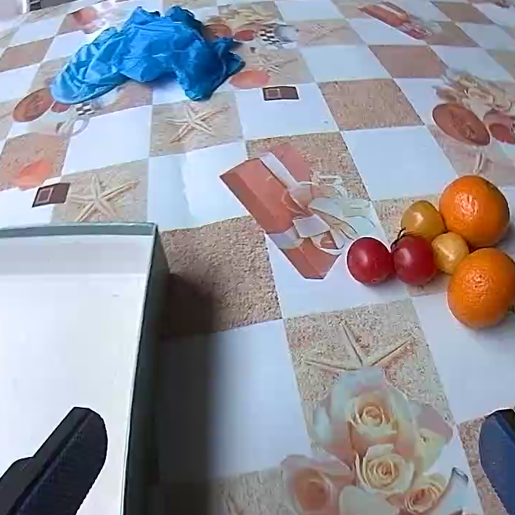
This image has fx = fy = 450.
How far does the yellow fruit located at (450,249) lie from the point of view of this shot?
(1) 0.301m (2) 0.208m (3) 0.436m (4) 0.144m
=> 2
How wide does the hand have to open to take the red fruit located at (368,259)?
(1) 0.021m (2) 0.089m (3) 0.010m (4) 0.043m
=> 1
Estimate the camera's range to the red fruit located at (368,259).
(1) 0.442m (2) 0.204m
=> 2
Compute the norm of the vector from the yellow fruit located at (450,249) to the red fruit located at (368,259).
(1) 0.042m (2) 0.023m
=> 1
